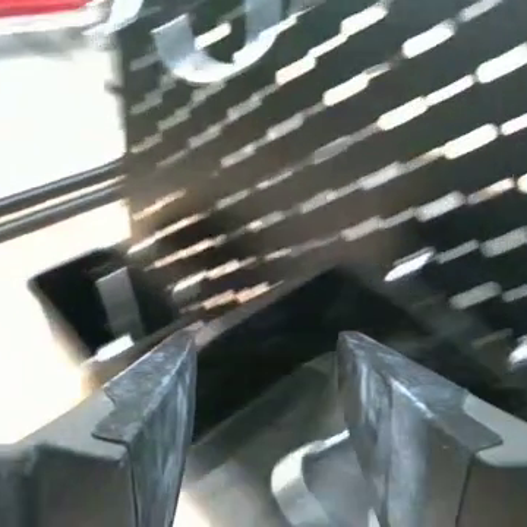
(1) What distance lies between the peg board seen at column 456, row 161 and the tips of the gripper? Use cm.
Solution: approximately 10.6 cm
